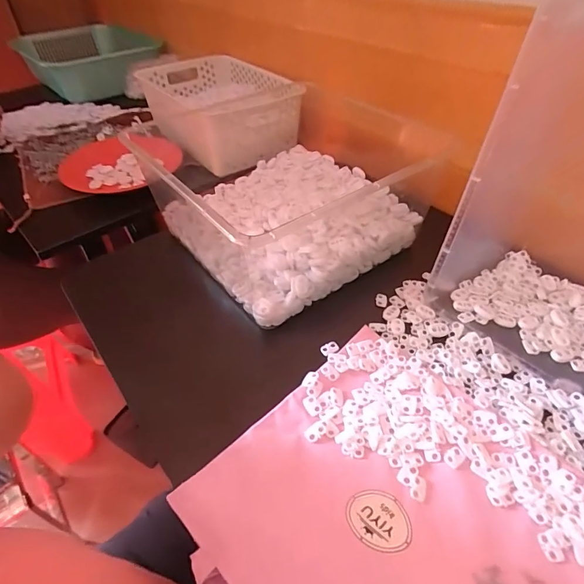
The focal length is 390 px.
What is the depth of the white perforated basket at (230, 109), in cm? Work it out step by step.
Endpoints: (138, 85), (304, 86)
True span: about 31.2 cm
Apparent span = sqrt((304 - 138)^2 + (86 - 85)^2) = 166 px
Distance from the camera = focal length * true span / apparent span = 390 * 31.2 / 166 = 73.3 cm
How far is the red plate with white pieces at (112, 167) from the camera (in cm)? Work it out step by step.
Endpoints: (58, 179), (181, 149)
True span: about 21.6 cm
Apparent span = sqrt((181 - 58)^2 + (179 - 149)^2) = 127 px
Distance from the camera = focal length * true span / apparent span = 390 * 21.6 / 127 = 66.3 cm
